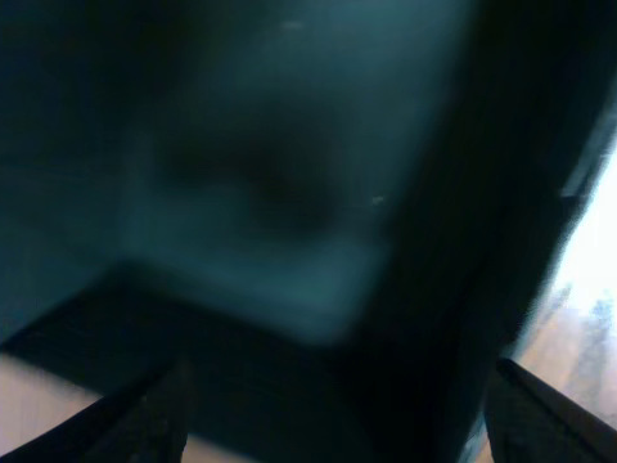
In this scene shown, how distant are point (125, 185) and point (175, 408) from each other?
15.9 cm

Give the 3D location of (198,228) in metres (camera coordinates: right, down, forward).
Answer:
(-0.056, -0.002, 0.216)

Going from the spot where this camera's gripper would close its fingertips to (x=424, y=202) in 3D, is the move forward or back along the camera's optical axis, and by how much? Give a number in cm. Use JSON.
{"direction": "forward", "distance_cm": 8.3}

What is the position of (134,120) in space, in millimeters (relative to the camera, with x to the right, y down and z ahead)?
(-85, -55, 210)

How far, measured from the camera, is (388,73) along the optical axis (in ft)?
0.551

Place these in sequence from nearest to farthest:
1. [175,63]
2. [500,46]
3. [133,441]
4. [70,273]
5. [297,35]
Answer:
1. [133,441]
2. [500,46]
3. [297,35]
4. [175,63]
5. [70,273]

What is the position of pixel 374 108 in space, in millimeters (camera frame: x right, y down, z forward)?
(28, -51, 173)

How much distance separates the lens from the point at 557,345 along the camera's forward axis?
0.178 meters

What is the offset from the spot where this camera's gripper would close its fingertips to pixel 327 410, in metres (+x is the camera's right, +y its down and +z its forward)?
(0.004, 0.050, 0.099)

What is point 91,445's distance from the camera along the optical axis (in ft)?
0.201

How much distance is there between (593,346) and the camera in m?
0.174

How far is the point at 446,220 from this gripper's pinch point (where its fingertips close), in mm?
107

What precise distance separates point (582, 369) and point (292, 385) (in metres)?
0.133

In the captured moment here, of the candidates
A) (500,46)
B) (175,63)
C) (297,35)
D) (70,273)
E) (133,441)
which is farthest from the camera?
(70,273)

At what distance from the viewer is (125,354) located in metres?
0.200

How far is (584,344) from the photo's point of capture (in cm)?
17.4

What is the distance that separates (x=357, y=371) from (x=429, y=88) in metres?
0.139

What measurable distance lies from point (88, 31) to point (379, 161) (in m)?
0.144

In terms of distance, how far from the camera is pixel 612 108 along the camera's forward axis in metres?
0.147

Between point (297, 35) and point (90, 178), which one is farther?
point (90, 178)

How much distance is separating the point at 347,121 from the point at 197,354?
0.429 ft

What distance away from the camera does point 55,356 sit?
19.3 cm

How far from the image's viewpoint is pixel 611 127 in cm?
14.9

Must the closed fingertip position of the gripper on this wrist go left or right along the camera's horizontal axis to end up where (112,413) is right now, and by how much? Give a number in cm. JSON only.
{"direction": "left", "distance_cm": 3.6}

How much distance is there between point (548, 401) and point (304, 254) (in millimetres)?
142

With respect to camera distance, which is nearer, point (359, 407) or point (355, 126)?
point (355, 126)

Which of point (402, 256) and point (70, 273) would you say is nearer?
point (402, 256)
